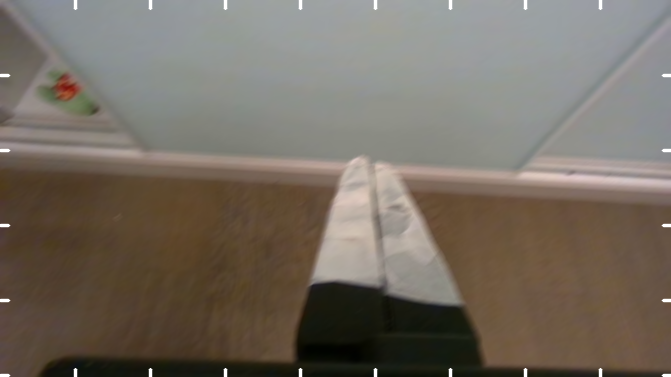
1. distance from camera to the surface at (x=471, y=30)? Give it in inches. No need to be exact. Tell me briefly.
17 inches, roughly.
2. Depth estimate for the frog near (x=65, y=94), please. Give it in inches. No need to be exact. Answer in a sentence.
Its depth is about 29 inches.
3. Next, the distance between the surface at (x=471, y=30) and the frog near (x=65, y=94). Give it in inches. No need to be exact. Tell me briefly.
Approximately 33 inches.
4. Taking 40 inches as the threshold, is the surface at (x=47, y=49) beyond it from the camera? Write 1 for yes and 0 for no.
0
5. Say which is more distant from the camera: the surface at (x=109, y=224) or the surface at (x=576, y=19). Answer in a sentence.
It would be the surface at (x=109, y=224).
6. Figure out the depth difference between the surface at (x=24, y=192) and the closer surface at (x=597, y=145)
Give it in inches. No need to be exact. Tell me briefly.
Looks like 5 inches.
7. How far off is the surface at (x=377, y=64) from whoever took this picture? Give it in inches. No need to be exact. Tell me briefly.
Around 20 inches.
